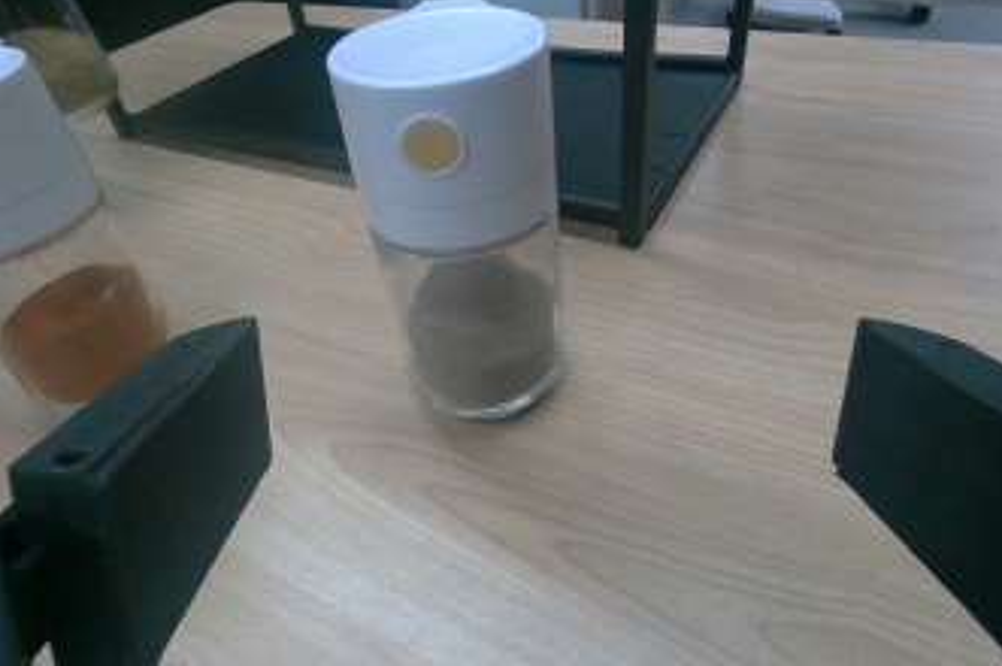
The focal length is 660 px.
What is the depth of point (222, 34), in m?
0.700
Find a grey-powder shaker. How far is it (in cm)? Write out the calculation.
Position in the image: (464, 204)
Opposite edges: (367, 216), (555, 204)
Apparent span = √((555 - 367)² + (216 - 204)²) = 188 px
True span ≈ 5.5 cm
Depth = focal length × true span / apparent span = 660 × 5.5 / 188 = 19.3 cm
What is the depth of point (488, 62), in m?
0.161
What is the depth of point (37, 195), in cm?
20.7
